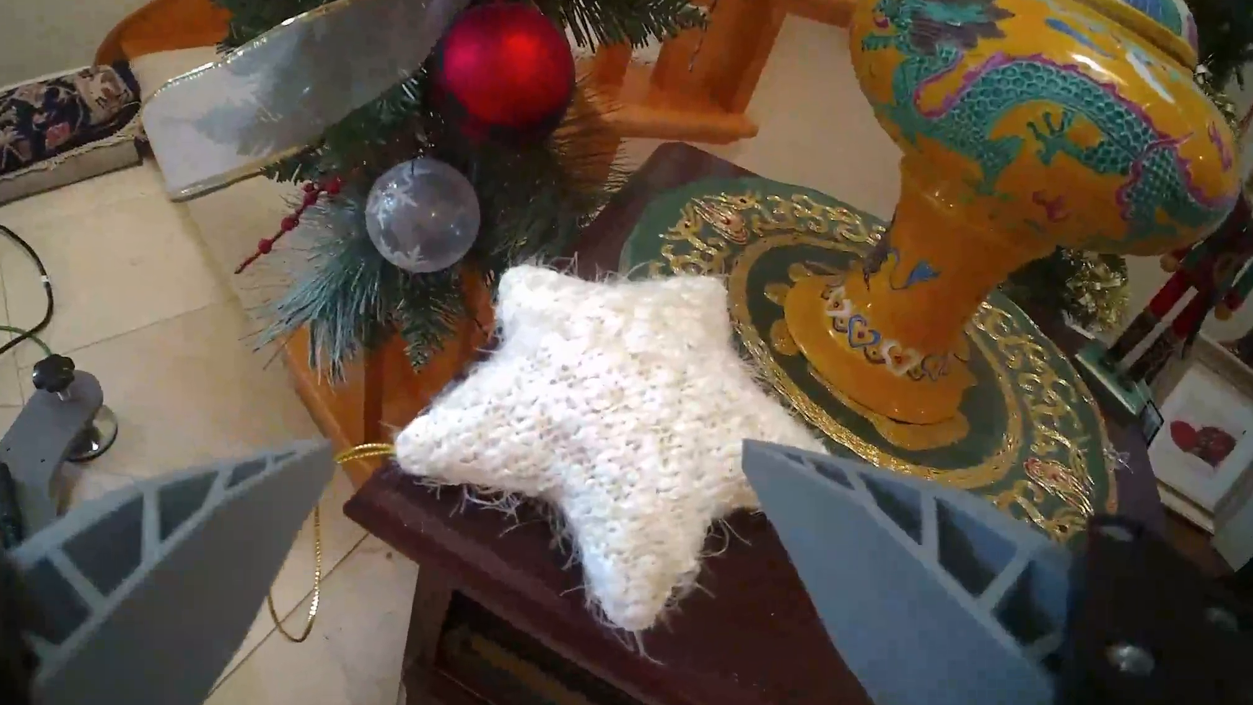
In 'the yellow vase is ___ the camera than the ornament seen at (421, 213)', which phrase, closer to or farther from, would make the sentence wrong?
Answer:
farther from
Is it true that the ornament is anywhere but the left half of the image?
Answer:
no
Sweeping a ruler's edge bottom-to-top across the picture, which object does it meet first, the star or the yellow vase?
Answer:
the star
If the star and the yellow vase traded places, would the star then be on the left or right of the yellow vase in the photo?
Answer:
right
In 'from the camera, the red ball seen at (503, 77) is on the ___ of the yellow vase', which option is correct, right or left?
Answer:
left
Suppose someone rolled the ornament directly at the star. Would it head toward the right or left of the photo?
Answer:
right
